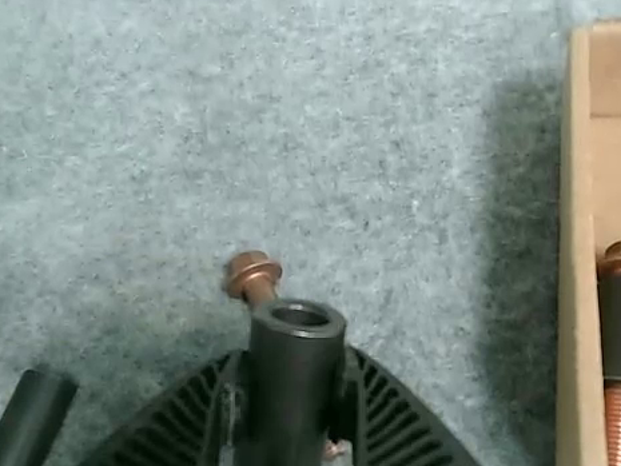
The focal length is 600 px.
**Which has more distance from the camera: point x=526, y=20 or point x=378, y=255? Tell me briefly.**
Seen from the camera, of point x=378, y=255 and point x=526, y=20 the further one is point x=526, y=20.

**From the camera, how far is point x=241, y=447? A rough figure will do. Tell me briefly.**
Along the camera's viewing axis, point x=241, y=447 is 13cm out.

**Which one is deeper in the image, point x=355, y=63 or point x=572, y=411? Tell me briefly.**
Given point x=572, y=411 and point x=355, y=63, the farther one from the lens is point x=355, y=63.

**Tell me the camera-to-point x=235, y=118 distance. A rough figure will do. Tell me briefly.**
The distance from the camera to point x=235, y=118 is 27cm.

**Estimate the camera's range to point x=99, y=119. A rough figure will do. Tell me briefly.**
The camera is separated from point x=99, y=119 by 28cm.

